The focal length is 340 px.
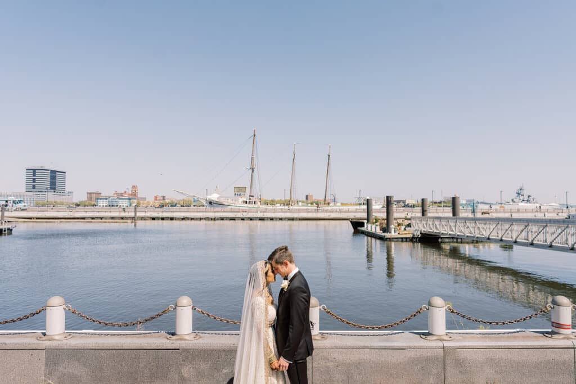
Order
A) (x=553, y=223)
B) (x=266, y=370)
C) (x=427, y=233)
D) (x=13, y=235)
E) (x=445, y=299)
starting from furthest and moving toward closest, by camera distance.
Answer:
(x=13, y=235) > (x=427, y=233) > (x=553, y=223) > (x=445, y=299) > (x=266, y=370)

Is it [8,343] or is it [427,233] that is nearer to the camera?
[8,343]

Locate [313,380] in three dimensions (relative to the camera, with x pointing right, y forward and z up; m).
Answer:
(0.45, 6.07, -3.36)

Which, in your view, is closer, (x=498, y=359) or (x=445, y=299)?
(x=498, y=359)

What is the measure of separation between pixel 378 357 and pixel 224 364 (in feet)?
9.08

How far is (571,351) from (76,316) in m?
18.2

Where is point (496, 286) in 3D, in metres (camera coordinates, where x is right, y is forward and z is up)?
(13.20, 21.61, -5.97)

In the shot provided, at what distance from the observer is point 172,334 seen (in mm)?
6617

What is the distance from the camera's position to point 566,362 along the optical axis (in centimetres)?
618

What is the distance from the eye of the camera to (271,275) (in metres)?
4.29

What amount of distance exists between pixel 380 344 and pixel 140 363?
4.33m

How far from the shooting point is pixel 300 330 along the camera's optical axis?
4.20 m

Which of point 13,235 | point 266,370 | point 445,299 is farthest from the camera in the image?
point 13,235

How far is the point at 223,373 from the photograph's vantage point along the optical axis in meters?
6.12

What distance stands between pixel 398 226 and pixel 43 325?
4861 cm

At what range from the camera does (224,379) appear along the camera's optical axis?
20.1ft

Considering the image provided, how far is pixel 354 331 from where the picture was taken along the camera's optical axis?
23.3ft

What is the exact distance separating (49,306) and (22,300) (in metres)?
16.1

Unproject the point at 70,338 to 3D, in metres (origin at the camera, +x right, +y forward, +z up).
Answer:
(-4.08, 6.41, -2.74)

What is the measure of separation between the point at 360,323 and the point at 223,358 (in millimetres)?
9440

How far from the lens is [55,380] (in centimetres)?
608

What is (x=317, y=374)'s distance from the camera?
240 inches
